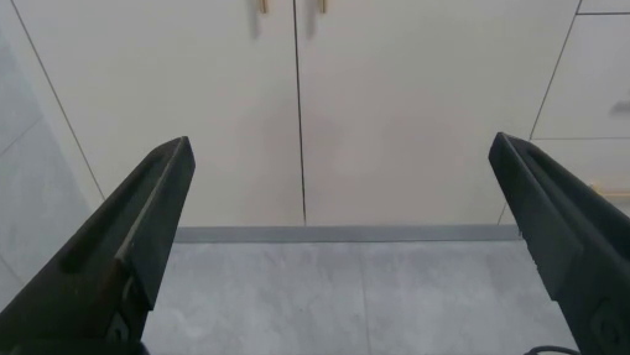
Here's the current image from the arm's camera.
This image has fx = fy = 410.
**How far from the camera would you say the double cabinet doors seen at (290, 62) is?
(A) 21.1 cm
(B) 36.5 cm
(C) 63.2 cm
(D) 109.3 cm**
(C) 63.2 cm

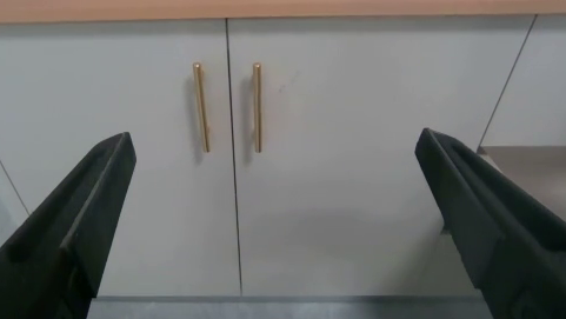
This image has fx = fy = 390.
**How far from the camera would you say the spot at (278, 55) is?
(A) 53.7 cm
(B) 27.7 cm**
(A) 53.7 cm

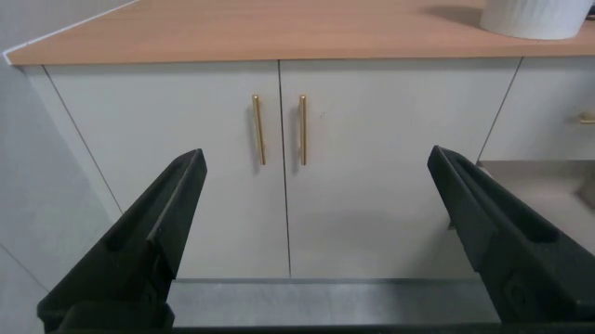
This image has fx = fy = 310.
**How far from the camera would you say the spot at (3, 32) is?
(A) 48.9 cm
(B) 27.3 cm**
(A) 48.9 cm

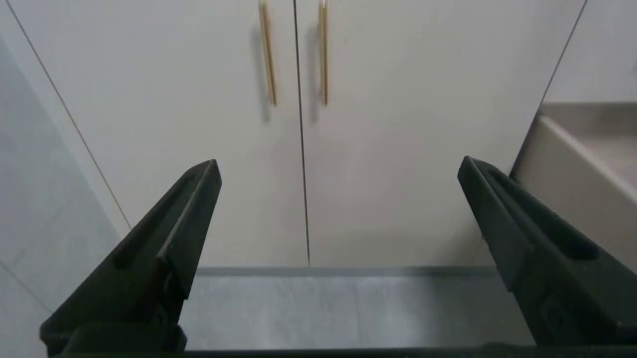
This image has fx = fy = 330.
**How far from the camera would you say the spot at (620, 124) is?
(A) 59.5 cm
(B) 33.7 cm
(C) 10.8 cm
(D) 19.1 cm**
(A) 59.5 cm

